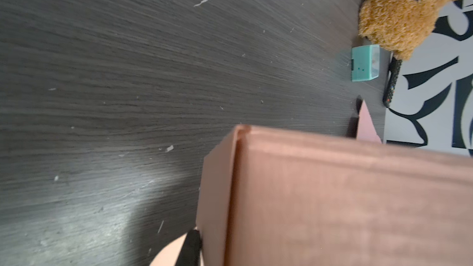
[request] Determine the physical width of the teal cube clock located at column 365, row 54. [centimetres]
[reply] 5.5 cm
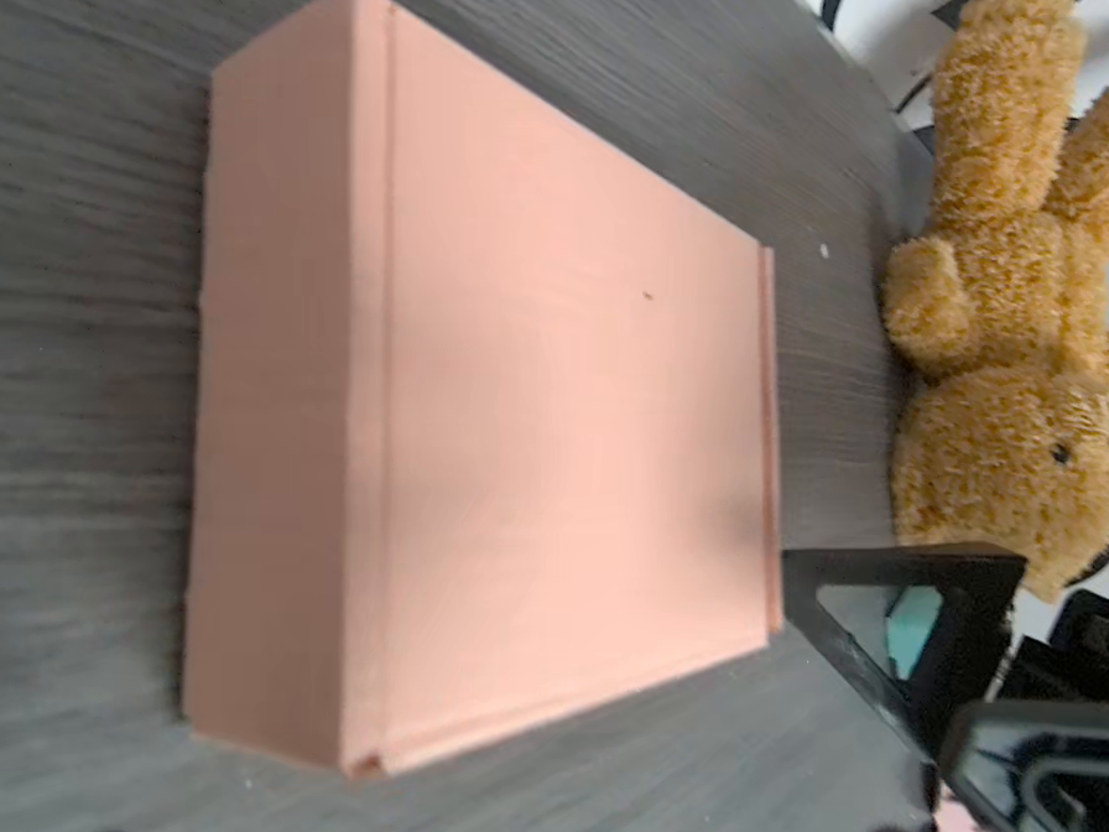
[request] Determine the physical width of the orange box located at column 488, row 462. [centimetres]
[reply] 10.3 cm
